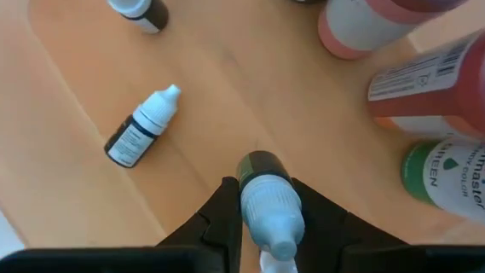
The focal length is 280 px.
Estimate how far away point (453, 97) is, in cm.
8.5
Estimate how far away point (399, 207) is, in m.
0.15
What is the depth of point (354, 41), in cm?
11.3
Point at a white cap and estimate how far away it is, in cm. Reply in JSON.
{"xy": [270, 199], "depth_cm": 8.0}
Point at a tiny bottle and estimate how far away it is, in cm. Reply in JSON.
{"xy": [143, 126], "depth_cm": 13.6}
